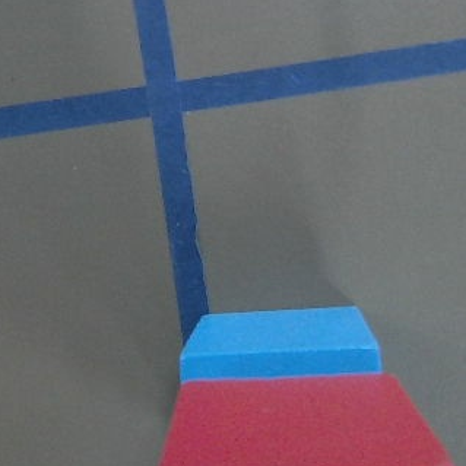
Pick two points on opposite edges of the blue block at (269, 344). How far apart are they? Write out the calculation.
True span ≈ 5.0 cm
Edge pixels: (183, 349), (375, 339)
Span in the image = √((375 − 183)² + (349 − 339)²) = 192 px
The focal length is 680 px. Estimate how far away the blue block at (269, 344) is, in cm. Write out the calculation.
Distance = focal length × true span / span in the image = 680 × 5.0 / 192 = 17.7 cm
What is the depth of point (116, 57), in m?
0.218
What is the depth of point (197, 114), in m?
0.218
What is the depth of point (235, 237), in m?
0.219
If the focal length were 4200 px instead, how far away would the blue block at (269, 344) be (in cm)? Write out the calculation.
Distance = focal length × true span / span in the image = 4200 × 5.0 / 192 = 109.4 cm
